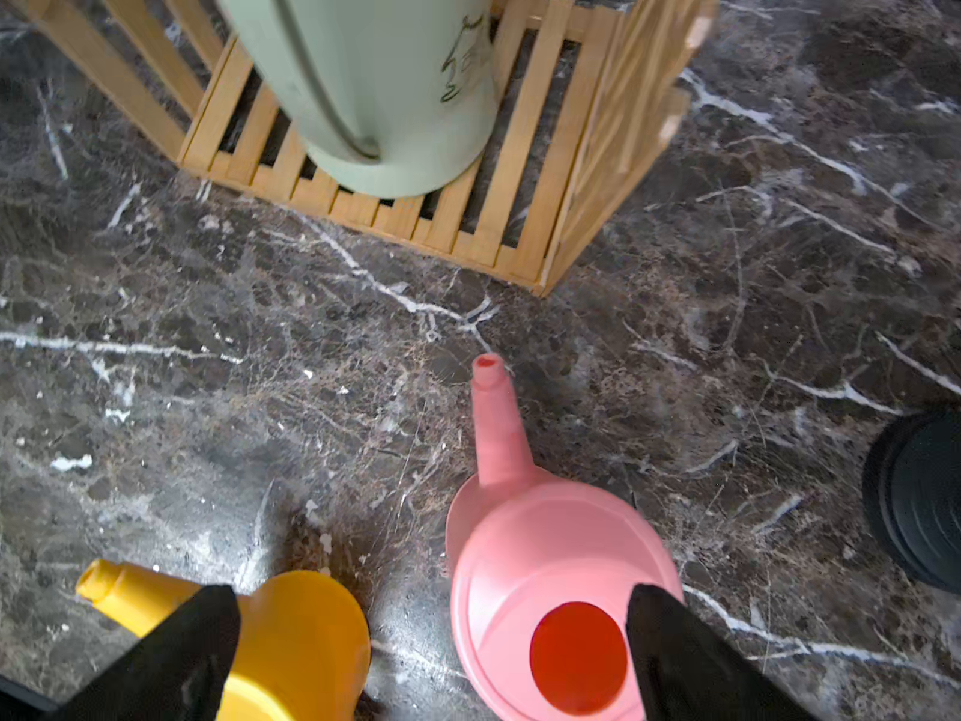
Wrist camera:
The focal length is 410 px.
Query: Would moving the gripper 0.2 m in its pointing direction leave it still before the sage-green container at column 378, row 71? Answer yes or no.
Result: No
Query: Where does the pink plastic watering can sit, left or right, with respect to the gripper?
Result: Right
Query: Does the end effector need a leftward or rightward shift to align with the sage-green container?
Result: Left
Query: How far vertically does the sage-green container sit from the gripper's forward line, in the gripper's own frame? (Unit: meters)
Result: Up by 0.121 m
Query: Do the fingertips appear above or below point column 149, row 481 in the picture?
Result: Below
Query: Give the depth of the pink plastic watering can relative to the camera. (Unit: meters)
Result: About 0.166 m
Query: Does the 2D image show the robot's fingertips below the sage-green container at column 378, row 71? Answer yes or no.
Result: Yes
